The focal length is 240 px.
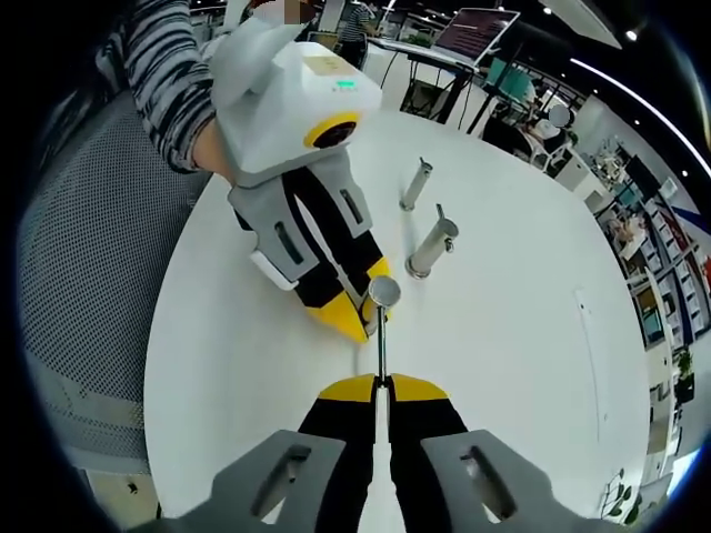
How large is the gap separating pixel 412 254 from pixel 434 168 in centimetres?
19.5

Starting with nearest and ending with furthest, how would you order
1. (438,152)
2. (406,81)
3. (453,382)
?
(453,382)
(438,152)
(406,81)

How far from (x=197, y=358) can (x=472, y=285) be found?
270 mm

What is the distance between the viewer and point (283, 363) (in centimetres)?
15.6

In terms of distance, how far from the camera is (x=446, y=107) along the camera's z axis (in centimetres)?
65.5

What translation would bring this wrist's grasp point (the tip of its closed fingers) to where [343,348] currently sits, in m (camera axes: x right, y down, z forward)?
(-0.025, -0.003, 0.049)

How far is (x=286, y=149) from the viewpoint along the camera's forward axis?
87 millimetres

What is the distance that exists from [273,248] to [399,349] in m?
0.13

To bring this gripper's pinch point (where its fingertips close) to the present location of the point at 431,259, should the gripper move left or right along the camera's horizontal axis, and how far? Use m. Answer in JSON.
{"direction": "right", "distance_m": 0.049}

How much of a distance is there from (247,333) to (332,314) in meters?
0.08

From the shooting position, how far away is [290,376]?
0.15 m

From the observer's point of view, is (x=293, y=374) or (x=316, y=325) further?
(x=316, y=325)

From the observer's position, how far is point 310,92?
6.4 centimetres

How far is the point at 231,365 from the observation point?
0.14 meters

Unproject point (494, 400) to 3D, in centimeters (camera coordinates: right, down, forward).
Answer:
(11.8, 12.3, 17.8)

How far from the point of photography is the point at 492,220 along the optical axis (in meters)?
0.32

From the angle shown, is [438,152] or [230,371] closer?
[230,371]

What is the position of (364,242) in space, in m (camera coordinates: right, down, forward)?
(-0.004, -0.020, 0.161)

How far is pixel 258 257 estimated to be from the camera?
115 millimetres

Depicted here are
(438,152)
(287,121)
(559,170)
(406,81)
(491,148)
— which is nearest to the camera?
(287,121)

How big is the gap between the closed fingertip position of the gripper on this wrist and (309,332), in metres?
0.07

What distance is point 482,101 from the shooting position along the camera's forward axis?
145.2 centimetres

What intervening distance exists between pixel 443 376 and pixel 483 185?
1.106ft

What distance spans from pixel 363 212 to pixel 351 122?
0.07 meters

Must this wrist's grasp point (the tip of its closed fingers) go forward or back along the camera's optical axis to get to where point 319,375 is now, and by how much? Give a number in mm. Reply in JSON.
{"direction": "forward", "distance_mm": 33}

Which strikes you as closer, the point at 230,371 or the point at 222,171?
the point at 222,171

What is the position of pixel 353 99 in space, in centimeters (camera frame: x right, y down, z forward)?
(-0.7, -7.0, 7.7)
